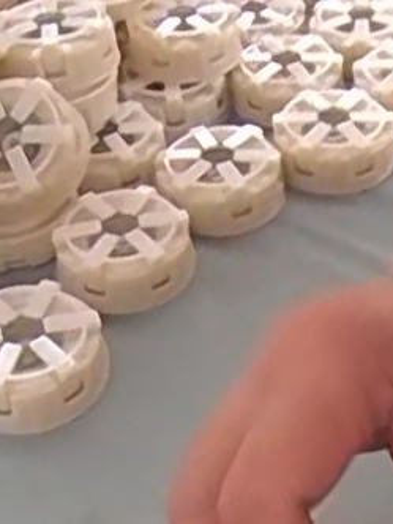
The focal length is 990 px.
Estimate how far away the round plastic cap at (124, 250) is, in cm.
45.8
